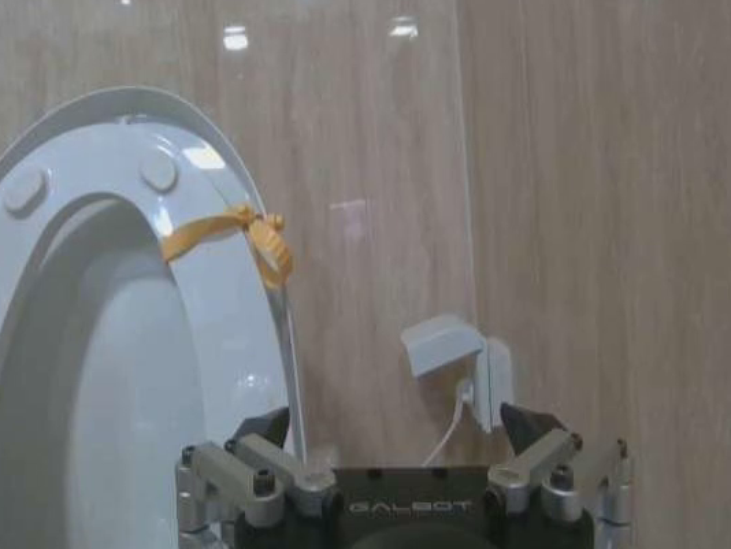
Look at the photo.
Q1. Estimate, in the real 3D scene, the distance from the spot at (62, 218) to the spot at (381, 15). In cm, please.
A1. 54.4 cm or so.

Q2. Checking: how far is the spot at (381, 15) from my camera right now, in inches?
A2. 30.2 in, roughly.

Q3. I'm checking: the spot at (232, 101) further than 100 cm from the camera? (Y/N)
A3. N

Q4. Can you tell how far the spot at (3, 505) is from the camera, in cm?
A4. 42.0 cm or so.

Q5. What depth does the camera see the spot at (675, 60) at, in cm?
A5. About 33.2 cm.

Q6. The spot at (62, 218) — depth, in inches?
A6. Roughly 17.6 in.

